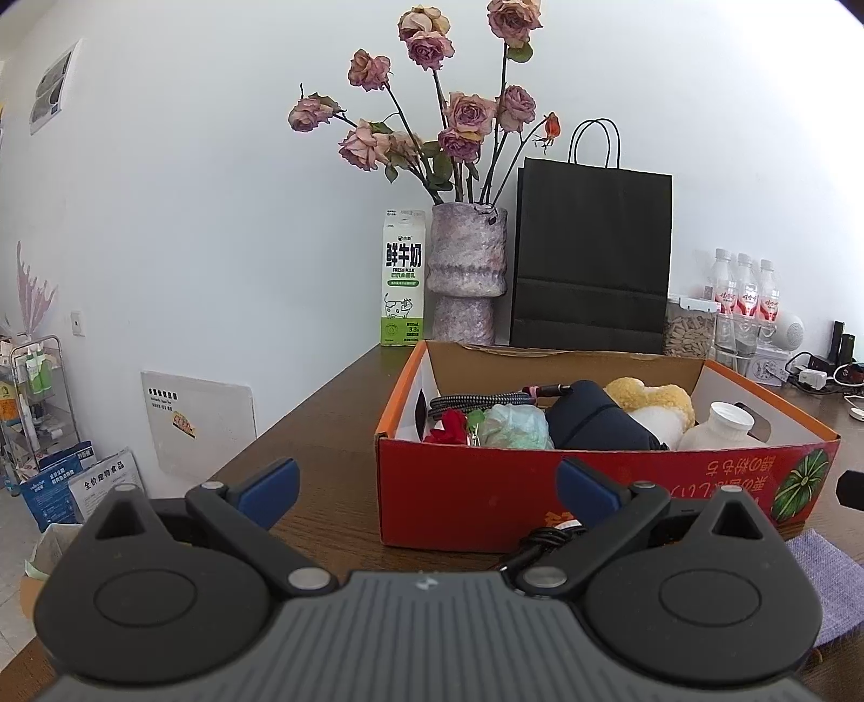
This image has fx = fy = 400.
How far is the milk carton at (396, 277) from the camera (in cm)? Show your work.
Physical span ≈ 7.0 cm
Edges: (382, 277), (424, 278)
Span in pixels = √((424 - 382)² + (278 - 277)²) = 42 px
Distance from the camera = focal length · physical span / span in pixels = 400 · 7.0 / 42 = 66.7 cm
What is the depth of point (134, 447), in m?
1.05
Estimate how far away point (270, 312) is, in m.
0.83
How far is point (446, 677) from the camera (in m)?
0.04
